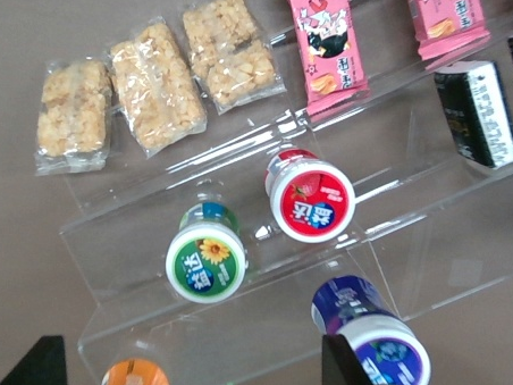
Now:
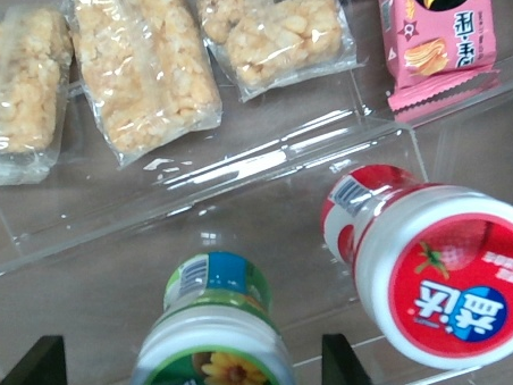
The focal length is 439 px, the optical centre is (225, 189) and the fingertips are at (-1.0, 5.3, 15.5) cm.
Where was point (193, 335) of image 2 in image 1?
[195, 233]
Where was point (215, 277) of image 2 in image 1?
[206, 212]
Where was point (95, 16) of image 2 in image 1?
[125, 65]
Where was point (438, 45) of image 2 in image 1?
[329, 77]
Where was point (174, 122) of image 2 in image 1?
[178, 129]
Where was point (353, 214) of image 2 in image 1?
[274, 175]
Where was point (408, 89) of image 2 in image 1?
[315, 102]
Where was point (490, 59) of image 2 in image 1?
[362, 82]
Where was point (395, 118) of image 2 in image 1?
[311, 119]
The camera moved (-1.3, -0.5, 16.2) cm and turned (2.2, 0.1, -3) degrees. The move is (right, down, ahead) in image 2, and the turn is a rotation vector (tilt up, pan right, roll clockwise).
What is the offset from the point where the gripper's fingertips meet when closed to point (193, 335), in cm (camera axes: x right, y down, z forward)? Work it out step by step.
Match in image 1: (195, 233)
Lens distortion: small
Corrected for the turn = (195, 233) rotated by (-2.2, -0.1, 3) degrees = (191, 248)
Disparity in y = 248 - 335 = -87 px
Pixels from centre = 248 - 189 = 59 px
Depth = (focal length · move down - pixels from centre · move ahead) / disparity = (439 · (-0.5) - 59 · 16.2) / (-87) = (-219.5 - 955.8) / (-87) = -1175.3 / (-87) = 13.5 cm
Right of the camera = (x - centre x) · depth / focal length = (193 - 225) · 13.5 / 439 = -1.0 cm
Down from the camera = (y - centre y) · depth / focal length = (335 - 189) · 13.5 / 439 = 4.5 cm
Offset = (right, down, depth) - fingertips = (-1.0, 4.5, 13.5) - (-1.0, 5.3, 15.5) = (0.0, -0.8, -2.0) cm
If I closed now, would that point be between the fingertips? maybe
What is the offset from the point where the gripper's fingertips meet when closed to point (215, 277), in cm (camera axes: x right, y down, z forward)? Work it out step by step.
Match in image 1: (206, 212)
Lens distortion: small
Corrected for the turn = (206, 212) rotated by (-2.2, -0.1, 3) degrees = (204, 228)
Disparity in y = 228 - 277 = -49 px
Pixels from centre = 228 - 189 = 39 px
Depth = (focal length · move down - pixels from centre · move ahead) / disparity = (439 · (-0.5) - 39 · 16.2) / (-49) = (-219.5 - 631.8) / (-49) = -851.3 / (-49) = 17.4 cm
Right of the camera = (x - centre x) · depth / focal length = (215 - 225) · 17.4 / 439 = -0.4 cm
Down from the camera = (y - centre y) · depth / focal length = (277 - 189) · 17.4 / 439 = 3.5 cm
Offset = (right, down, depth) - fingertips = (-0.4, 3.5, 17.4) - (-1.0, 5.3, 15.5) = (0.6, -1.8, 1.9) cm
If I closed now, would that point be between the fingertips? no
